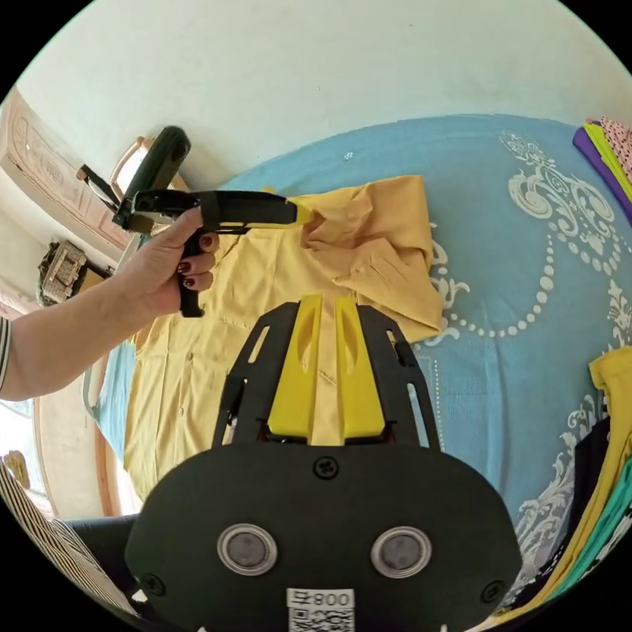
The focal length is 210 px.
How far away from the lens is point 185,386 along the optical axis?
1.126 ft

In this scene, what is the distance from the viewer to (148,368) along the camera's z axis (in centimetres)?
43.2

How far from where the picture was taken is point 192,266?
0.162 meters

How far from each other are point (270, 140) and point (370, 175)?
381 mm

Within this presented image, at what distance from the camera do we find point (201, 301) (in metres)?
0.405

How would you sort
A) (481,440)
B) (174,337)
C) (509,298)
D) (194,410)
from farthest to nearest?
(174,337) → (194,410) → (509,298) → (481,440)

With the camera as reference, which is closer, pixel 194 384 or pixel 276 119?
pixel 194 384

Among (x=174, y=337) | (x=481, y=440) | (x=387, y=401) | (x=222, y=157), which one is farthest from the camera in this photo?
(x=222, y=157)

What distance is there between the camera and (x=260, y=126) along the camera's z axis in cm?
43.9

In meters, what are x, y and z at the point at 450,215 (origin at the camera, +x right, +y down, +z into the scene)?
(0.187, -0.138, 0.236)

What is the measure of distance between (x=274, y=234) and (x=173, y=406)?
383 mm

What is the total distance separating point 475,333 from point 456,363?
3.9cm

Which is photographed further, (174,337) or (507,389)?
(174,337)

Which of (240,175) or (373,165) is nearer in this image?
(373,165)

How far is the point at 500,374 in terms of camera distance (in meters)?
0.159

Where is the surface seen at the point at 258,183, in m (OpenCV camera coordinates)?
(-0.157, -0.350, 0.487)

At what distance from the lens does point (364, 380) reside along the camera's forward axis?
74mm

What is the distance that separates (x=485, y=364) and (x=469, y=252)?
0.138m

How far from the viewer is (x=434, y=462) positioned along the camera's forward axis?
4.5 centimetres

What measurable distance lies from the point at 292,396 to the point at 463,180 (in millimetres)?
378

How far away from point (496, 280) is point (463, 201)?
133mm

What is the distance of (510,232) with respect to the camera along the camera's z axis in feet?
0.623

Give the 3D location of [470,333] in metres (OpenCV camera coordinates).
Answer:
(0.163, 0.021, 0.188)
